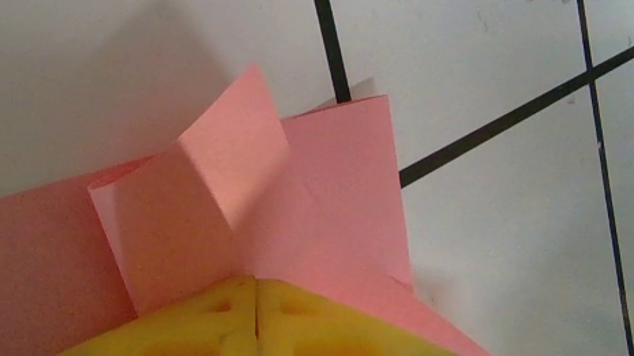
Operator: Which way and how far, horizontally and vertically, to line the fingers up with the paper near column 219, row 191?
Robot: left: 0.2 in / up: 0.9 in
